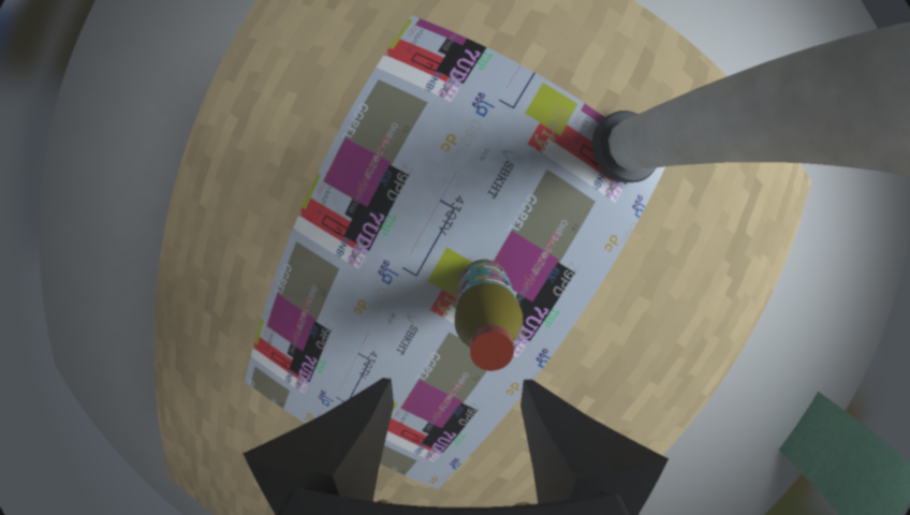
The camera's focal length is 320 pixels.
[INFO] TCP lateral offset to the bottle: right 2 cm
[INFO] sideways and up-down end effector shift to the point at x=654, y=383: right 30 cm and down 18 cm
[INFO] the point at x=654, y=383 z-depth: 41 cm
[INFO] the point at x=362, y=128 lateral offset from the fingertips: left 12 cm
[INFO] the point at x=509, y=184 L-R distance from jaws: right 6 cm
[INFO] the bottle offset from the gripper tips along pointing direction: 9 cm
[INFO] the point at x=362, y=128 ahead of fingertips along the approach axis: 25 cm
